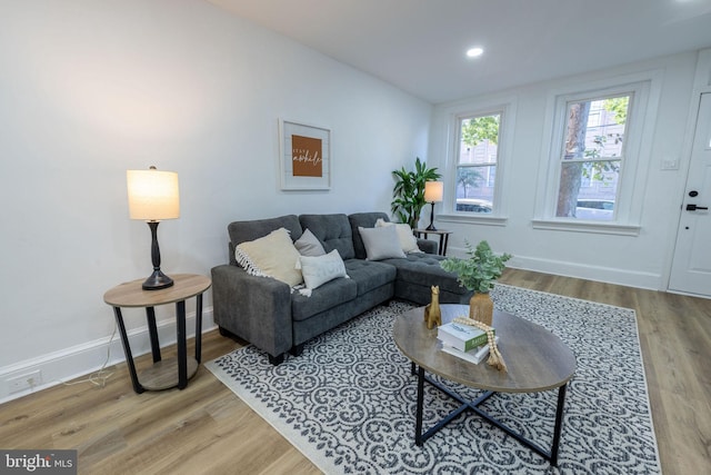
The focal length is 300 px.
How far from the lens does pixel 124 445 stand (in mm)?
1394

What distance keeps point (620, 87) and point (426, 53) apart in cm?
246

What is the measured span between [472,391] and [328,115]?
9.42 ft

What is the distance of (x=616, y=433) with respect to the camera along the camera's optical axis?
1474 mm

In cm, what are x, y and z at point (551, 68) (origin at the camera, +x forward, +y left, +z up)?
(357, -232, 200)

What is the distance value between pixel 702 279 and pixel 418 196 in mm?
3291

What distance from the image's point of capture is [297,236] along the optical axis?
108 inches

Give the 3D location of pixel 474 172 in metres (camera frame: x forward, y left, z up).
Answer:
(4.88, -1.93, 1.04)

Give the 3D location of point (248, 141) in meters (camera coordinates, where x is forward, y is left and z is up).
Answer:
(2.64, 0.94, 0.84)

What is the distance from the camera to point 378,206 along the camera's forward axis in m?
4.20

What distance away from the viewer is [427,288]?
2.81m

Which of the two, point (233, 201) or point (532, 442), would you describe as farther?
point (233, 201)

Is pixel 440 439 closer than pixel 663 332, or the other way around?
pixel 440 439

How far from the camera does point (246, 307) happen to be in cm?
207

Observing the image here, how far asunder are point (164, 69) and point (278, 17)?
3.33 ft

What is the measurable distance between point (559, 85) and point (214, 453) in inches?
200

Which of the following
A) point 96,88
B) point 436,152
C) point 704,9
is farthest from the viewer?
point 436,152

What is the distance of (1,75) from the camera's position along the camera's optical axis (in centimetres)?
156

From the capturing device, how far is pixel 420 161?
4.95 m

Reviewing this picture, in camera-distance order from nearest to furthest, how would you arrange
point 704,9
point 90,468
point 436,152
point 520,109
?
1. point 90,468
2. point 704,9
3. point 520,109
4. point 436,152

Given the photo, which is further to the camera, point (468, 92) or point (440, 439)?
point (468, 92)

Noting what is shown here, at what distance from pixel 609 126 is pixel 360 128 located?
10.1ft

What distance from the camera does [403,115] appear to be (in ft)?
14.5
